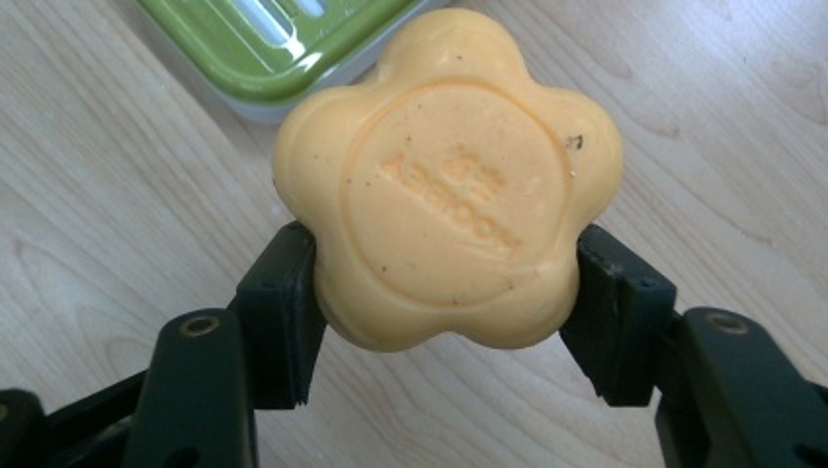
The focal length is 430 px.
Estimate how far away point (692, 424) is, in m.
0.062
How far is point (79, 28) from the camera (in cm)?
15.2
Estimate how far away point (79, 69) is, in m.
0.152
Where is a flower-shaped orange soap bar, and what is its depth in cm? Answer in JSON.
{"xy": [446, 162], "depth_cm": 6.7}
